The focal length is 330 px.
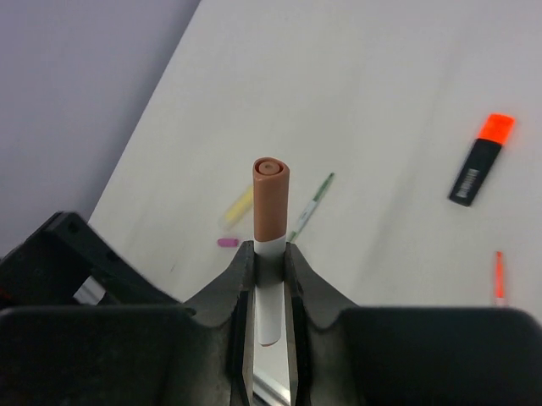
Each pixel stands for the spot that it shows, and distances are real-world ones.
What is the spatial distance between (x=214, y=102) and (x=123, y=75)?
0.780 feet

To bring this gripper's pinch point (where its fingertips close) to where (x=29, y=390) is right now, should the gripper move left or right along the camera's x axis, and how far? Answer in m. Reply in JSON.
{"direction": "left", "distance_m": 0.020}

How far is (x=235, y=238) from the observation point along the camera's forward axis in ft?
1.614

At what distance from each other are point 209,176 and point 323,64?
25.3 centimetres

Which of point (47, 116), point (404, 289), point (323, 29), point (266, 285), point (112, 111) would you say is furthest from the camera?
point (112, 111)

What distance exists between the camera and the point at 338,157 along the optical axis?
1.467 ft

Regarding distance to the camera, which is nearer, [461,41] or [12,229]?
[461,41]

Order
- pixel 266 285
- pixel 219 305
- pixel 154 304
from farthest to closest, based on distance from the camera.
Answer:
pixel 154 304 → pixel 266 285 → pixel 219 305

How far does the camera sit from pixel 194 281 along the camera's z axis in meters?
0.508

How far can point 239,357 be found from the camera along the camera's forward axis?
6.7 cm

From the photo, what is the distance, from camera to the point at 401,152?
40.6 centimetres

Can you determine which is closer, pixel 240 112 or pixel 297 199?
pixel 297 199

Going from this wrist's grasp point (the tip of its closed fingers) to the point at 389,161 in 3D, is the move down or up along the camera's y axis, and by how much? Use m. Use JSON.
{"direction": "up", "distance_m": 0.075}

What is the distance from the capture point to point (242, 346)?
0.071m

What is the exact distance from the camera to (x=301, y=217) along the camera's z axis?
0.443 meters

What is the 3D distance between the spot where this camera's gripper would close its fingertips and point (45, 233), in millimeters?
164

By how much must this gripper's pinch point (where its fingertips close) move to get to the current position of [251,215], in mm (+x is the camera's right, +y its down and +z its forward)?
(-31, -7, 340)

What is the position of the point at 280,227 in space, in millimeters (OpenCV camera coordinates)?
(2, 8, 127)

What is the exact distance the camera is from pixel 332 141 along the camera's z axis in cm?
45.8

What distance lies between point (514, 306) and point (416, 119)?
0.231 metres

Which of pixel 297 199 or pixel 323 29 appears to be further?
pixel 323 29

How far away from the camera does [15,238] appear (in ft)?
2.056

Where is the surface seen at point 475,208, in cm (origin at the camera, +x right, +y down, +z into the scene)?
(21.5, 0.2, 35.1)

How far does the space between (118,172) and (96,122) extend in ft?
0.360

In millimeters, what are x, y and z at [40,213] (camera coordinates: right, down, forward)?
(-461, 14, 646)

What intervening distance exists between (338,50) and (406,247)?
313mm

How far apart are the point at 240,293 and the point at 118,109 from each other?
727 mm
